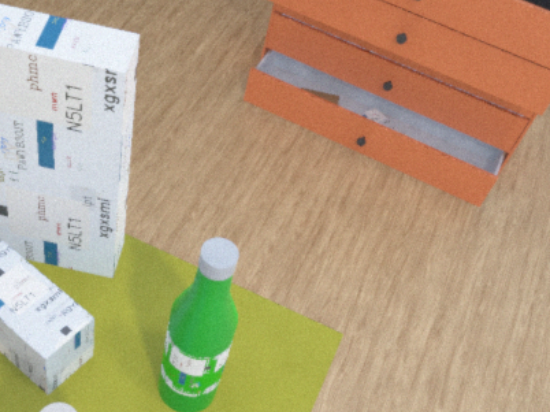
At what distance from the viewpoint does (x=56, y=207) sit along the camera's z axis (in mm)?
758

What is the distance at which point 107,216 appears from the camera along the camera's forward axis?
76.1 cm

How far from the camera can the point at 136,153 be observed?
2204 mm

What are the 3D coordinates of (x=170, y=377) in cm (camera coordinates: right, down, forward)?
(-9.9, 16.1, 71.4)

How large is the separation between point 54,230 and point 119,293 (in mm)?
102

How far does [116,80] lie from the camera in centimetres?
62.8

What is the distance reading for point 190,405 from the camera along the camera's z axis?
74.2 cm

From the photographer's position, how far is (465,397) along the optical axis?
1.906 metres

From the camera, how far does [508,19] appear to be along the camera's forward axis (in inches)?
72.78

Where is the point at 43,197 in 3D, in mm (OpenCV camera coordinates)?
(-230, -9, 749)

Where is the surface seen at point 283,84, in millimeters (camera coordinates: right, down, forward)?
(23, -359, 2320)

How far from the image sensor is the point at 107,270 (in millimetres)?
829

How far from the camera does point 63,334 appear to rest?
700 millimetres
